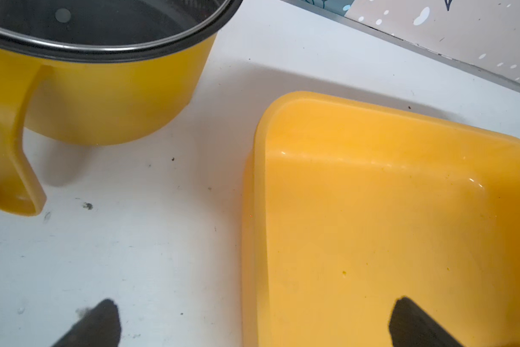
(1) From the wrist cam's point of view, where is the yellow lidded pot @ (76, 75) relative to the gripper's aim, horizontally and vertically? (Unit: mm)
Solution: Before approaching the yellow lidded pot @ (76, 75), the arm must first move 76 mm left and 58 mm up.
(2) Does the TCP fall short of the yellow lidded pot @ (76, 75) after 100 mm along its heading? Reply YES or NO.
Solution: NO
